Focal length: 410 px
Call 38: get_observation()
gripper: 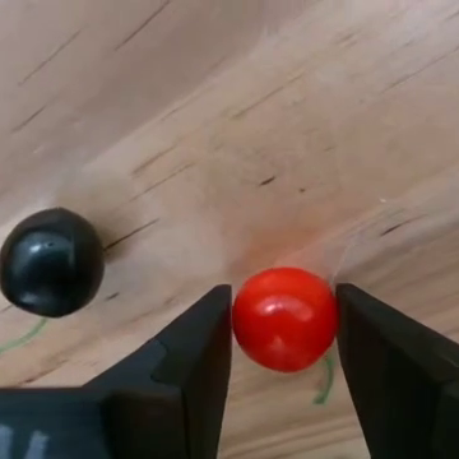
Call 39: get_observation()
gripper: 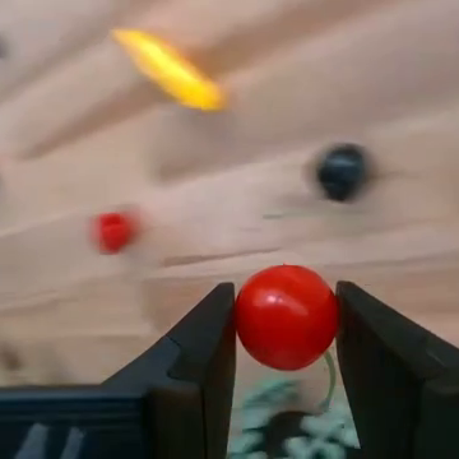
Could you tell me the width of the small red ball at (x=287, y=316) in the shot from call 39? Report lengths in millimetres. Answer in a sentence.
Side to side, the width of the small red ball at (x=287, y=316) in the shot from call 39 is about 25 millimeters.
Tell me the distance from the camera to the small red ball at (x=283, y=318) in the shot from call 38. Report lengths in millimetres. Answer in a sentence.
The z-distance from the camera to the small red ball at (x=283, y=318) in the shot from call 38 is 94 millimeters.
